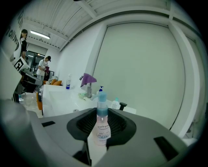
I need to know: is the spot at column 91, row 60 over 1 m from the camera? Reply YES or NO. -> NO
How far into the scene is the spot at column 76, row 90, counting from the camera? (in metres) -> 0.723
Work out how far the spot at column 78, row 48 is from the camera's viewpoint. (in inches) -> 40.9
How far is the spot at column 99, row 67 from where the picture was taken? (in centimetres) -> 84.5
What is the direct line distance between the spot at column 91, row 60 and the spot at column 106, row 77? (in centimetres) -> 40.8
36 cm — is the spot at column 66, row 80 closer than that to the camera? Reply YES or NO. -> NO
